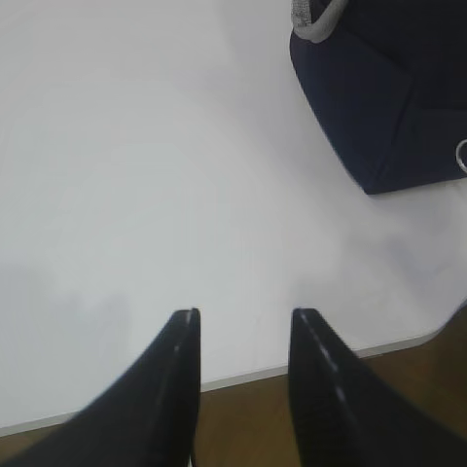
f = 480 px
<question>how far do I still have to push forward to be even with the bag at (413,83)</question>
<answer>About 235 mm.</answer>
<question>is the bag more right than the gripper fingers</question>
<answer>yes</answer>
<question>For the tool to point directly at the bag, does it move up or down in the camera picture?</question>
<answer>That's a move up.</answer>
